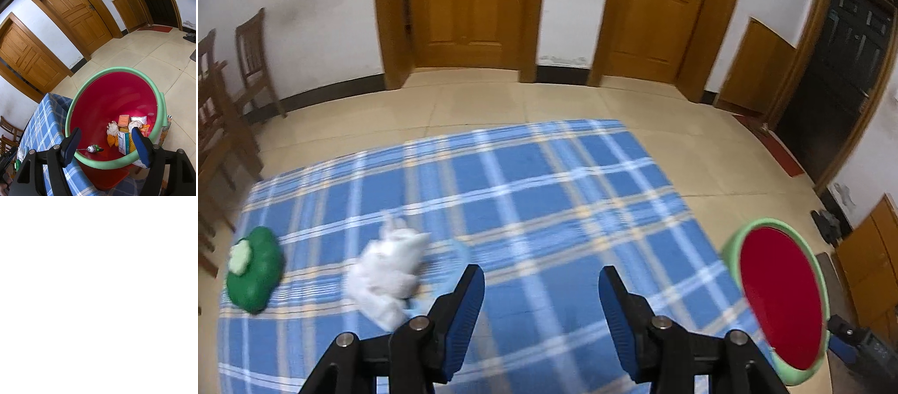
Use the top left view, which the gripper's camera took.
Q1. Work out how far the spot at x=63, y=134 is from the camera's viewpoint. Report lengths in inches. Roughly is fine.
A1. ~8 inches

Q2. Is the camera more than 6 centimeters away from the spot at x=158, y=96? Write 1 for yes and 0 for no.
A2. 1

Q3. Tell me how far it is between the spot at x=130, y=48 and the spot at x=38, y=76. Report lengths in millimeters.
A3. ~1884 millimeters

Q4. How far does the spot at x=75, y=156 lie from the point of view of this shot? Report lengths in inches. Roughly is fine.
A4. ~6 inches

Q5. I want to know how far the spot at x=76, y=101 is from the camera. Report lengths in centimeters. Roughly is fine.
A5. ~28 centimeters

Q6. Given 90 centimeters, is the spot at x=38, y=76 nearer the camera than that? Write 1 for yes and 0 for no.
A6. 0

